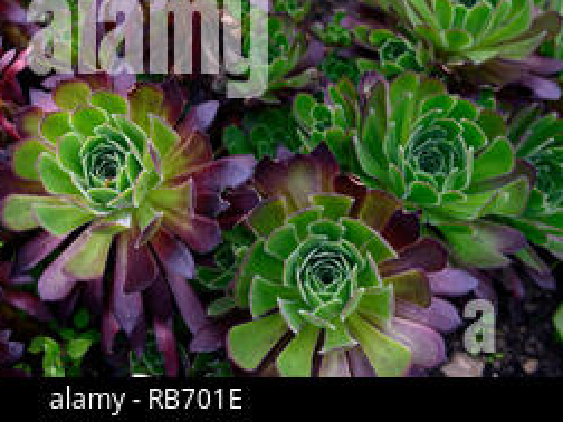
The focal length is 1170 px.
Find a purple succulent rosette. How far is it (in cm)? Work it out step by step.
Pixel: (121, 204)
Edges: (83, 81), (173, 373)
Size in pixels = sqrt((173 - 83)^2 + (373 - 81)^2) = 306 px
True size: about 19.9 cm
Depth = focal length * true size / size in pixels = 1170 * 19.9 / 306 = 76.1 cm
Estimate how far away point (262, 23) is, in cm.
85.1
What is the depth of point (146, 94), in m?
0.764
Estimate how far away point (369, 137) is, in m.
0.812
